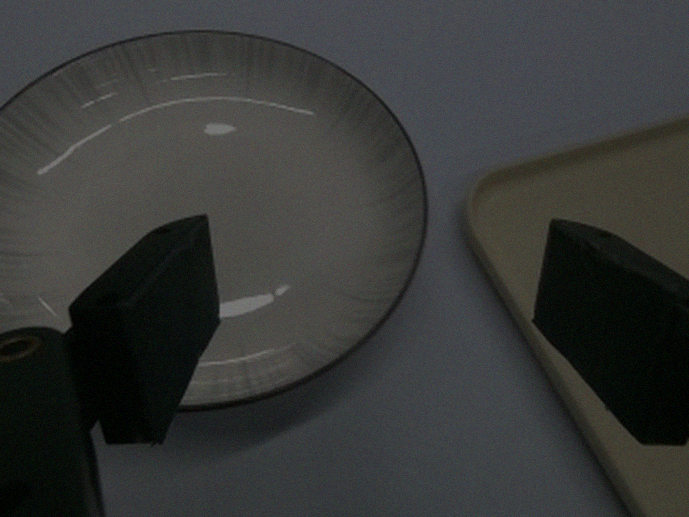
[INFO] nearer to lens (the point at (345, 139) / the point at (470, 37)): The point at (345, 139)
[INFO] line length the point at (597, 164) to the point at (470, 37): 0.121 m
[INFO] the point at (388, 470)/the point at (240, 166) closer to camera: The point at (388, 470)
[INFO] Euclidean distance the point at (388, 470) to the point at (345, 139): 0.149 m
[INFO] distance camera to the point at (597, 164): 0.261 m
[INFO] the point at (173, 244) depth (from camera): 0.089 m
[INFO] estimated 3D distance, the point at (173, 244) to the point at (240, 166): 0.140 m
